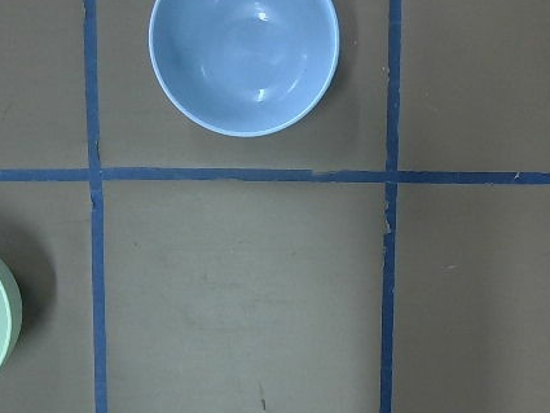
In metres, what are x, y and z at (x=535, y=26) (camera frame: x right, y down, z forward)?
(0.205, -0.142, 0.461)

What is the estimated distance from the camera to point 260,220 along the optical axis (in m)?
0.495

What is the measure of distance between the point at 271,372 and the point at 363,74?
25.7 centimetres

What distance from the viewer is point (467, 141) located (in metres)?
0.473

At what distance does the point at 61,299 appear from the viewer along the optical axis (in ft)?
1.696

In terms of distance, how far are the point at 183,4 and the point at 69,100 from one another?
128mm

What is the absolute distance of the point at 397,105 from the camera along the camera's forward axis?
47.7 centimetres

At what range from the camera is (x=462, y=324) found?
48.4 centimetres

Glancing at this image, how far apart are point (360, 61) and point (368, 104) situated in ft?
0.112

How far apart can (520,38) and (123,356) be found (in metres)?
0.416

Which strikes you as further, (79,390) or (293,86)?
(79,390)

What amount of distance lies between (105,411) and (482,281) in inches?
13.21

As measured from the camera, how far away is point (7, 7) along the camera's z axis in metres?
0.503

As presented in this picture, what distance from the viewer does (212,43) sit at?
1.548 feet

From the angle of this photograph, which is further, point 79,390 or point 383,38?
point 79,390

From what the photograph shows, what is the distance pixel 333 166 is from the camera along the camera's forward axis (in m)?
0.486

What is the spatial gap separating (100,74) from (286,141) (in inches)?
6.23

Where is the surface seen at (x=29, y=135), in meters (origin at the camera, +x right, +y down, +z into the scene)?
(-0.198, -0.057, 0.509)

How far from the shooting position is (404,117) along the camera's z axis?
0.477m

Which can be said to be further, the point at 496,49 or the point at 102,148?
the point at 102,148

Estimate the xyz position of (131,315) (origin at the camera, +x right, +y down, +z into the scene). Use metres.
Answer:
(-0.119, 0.091, 0.512)
